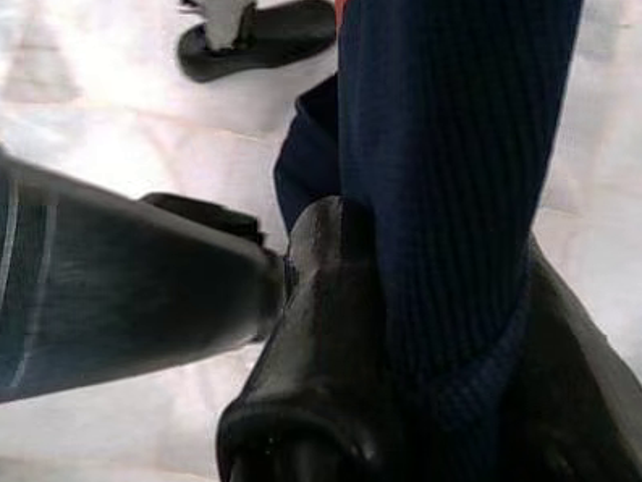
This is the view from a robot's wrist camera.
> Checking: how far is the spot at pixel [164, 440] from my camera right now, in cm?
Approx. 72.4 centimeters.
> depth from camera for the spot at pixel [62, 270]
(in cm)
Approx. 20.4 centimeters.
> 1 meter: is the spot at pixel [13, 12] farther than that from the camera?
No.
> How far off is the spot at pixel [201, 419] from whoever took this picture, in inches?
Approx. 28.3 inches.
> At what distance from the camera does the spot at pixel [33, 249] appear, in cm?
Approx. 19.5 centimeters.
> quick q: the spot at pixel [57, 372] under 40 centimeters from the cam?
Yes.
